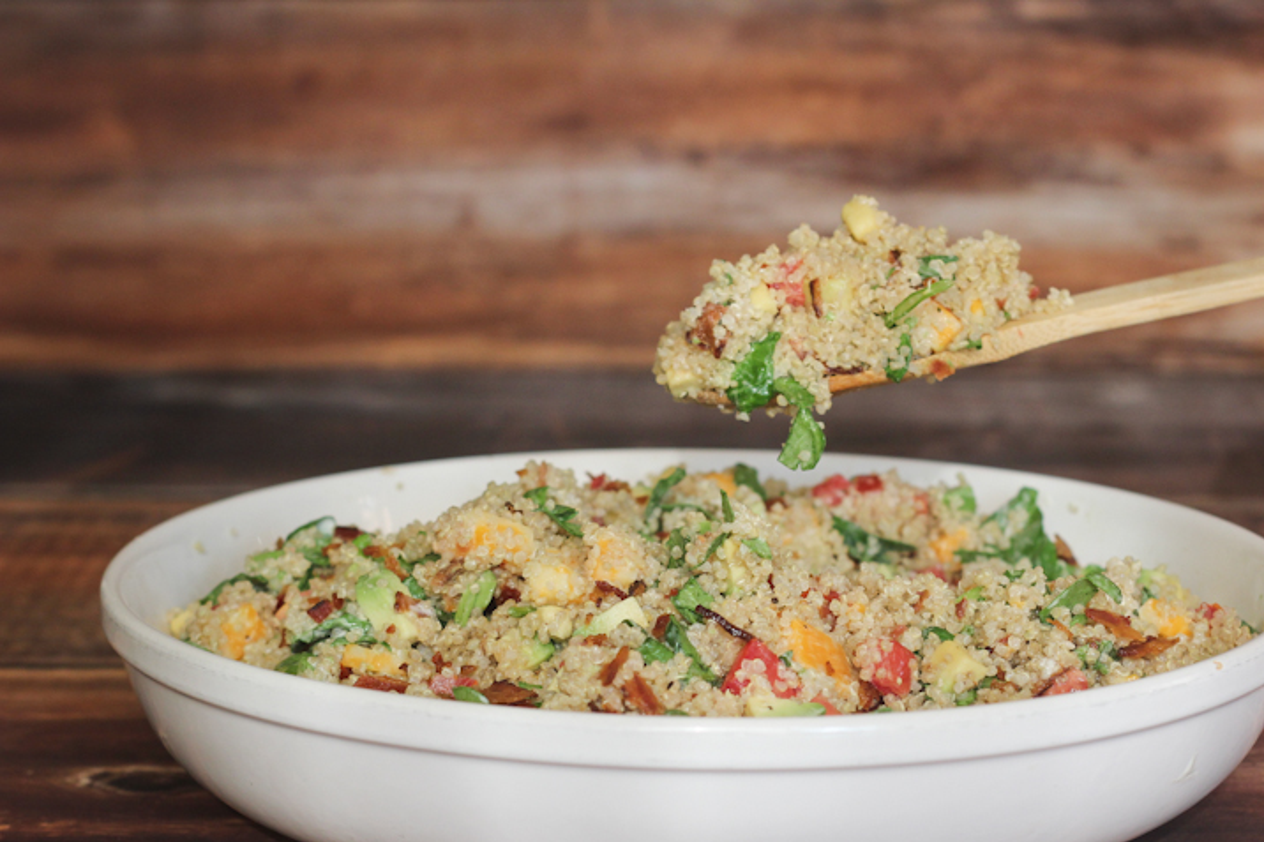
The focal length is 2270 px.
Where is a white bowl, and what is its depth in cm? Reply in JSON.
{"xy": [701, 768], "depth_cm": 53.6}
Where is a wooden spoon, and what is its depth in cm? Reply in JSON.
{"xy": [1210, 292], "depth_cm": 69.5}
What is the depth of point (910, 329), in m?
0.676
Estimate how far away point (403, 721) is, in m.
0.545
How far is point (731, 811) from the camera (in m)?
0.542
